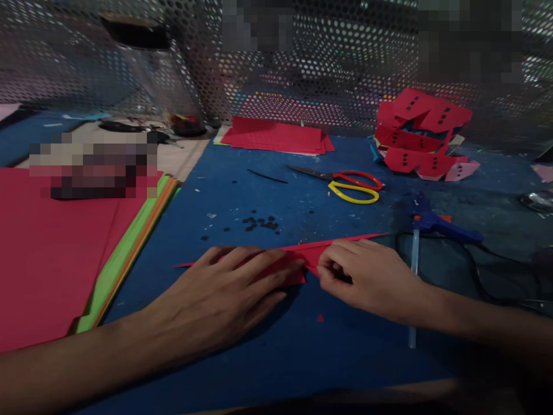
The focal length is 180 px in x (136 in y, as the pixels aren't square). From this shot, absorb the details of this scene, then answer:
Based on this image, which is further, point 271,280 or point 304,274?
point 304,274

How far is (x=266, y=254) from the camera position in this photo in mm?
199

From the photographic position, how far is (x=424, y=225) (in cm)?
24.2

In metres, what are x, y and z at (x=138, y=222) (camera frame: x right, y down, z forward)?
(-0.179, 0.028, 0.290)

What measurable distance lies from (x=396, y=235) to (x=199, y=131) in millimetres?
489

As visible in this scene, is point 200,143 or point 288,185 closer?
point 288,185

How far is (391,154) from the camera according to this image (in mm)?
326

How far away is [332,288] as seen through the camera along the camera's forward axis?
18.4 cm

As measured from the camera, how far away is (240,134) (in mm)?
444

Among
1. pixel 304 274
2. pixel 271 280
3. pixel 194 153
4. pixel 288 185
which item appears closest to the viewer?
pixel 271 280

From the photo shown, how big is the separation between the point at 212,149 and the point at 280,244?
310 mm

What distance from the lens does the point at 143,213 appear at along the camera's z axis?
0.301 meters

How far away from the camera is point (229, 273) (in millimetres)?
186

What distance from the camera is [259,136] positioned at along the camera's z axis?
44.0cm

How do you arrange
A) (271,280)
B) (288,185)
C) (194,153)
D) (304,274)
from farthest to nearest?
(194,153) > (288,185) > (304,274) > (271,280)

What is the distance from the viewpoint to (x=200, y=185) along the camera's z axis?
0.339 m

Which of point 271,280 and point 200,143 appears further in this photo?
point 200,143

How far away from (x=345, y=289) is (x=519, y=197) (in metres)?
0.522

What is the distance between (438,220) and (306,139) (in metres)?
0.360

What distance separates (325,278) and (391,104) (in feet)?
1.425

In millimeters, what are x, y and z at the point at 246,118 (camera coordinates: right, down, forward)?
(-66, -284, 464)

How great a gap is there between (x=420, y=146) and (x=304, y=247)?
36.7 cm

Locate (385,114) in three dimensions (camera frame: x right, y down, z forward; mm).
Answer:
(226, -256, 337)
